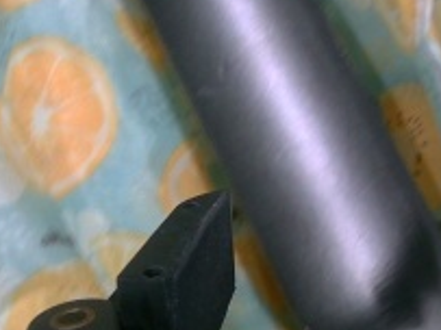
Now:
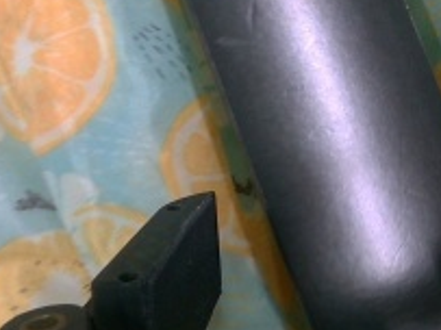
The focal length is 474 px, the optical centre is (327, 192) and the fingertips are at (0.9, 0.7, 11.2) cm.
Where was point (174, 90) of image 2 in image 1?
[166, 135]
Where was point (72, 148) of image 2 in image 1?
[85, 189]
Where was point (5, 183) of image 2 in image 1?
[31, 224]
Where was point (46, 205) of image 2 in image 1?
[65, 239]
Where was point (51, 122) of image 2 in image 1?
[66, 170]
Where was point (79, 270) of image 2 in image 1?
[96, 291]
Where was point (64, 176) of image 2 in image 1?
[79, 214]
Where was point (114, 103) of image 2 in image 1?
[117, 148]
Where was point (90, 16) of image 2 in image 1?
[94, 83]
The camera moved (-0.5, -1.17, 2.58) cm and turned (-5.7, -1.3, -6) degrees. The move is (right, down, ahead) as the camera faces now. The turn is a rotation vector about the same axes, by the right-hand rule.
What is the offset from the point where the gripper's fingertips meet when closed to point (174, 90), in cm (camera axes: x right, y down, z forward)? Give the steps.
In image 1: (166, 135)
Lens distortion: small
With the camera's turn undone = (166, 135) rotated by (5.7, 1.3, 6) degrees = (184, 71)
Shift in y = 71 - 90 = -19 px
Pixels from centre = 71 - 192 = -121 px
Depth = (focal length * move down - pixels from centre * move ahead) / shift = (474 * (-1.17) - (-121) * 2.58) / (-19) = (-554.58 - (-312.18)) / (-19) = -242.4 / (-19) = 12.8 cm
Right of the camera = (x - centre x) * depth / focal length = (174 - 327) * 12.8 / 474 = -4.1 cm
Down from the camera = (y - centre y) * depth / focal length = (90 - 192) * 12.8 / 474 = -2.8 cm
From the fingertips = (right, down, depth) - fingertips = (-4.1, -2.8, 12.8) - (0.9, 0.7, 11.2) = (-5.0, -3.5, 1.6) cm
Would the fingertips close on that exact spot? no
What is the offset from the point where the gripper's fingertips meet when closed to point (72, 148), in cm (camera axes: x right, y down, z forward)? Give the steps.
In image 1: (85, 189)
Lens distortion: small
With the camera's turn undone = (85, 189) rotated by (5.7, 1.3, 6) degrees = (101, 117)
Shift in y = 117 - 148 = -31 px
Pixels from centre = 117 - 192 = -75 px
Depth = (focal length * move down - pixels from centre * move ahead) / shift = (474 * (-1.17) - (-75) * 2.58) / (-31) = (-554.58 - (-193.5)) / (-31) = -361.08 / (-31) = 11.6 cm
Right of the camera = (x - centre x) * depth / focal length = (72 - 327) * 11.6 / 474 = -6.2 cm
Down from the camera = (y - centre y) * depth / focal length = (148 - 192) * 11.6 / 474 = -1.1 cm
From the fingertips = (right, down, depth) - fingertips = (-6.2, -1.1, 11.6) - (0.9, 0.7, 11.2) = (-7.1, -1.8, 0.4) cm
Would the fingertips close on that exact spot? no
